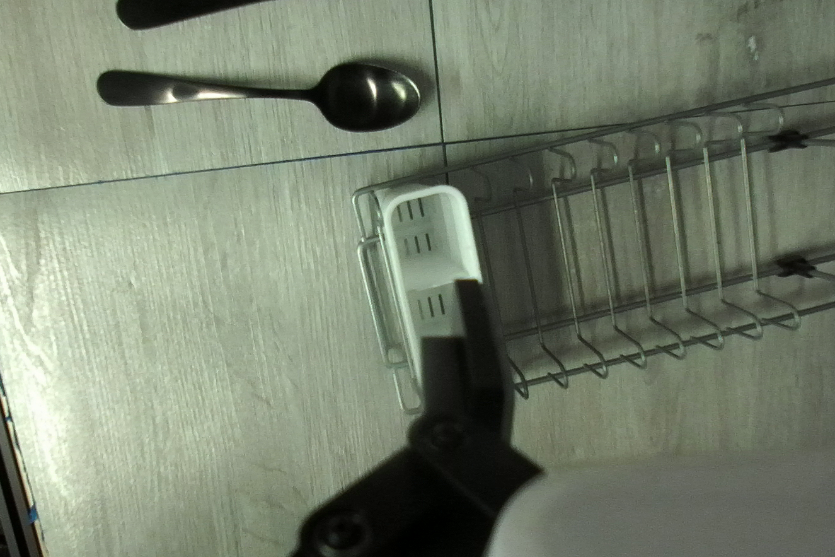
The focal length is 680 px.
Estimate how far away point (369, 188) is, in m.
0.441
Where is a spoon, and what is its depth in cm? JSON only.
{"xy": [364, 94], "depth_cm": 42.6}
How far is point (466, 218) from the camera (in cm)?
35.3
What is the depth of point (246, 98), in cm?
42.3
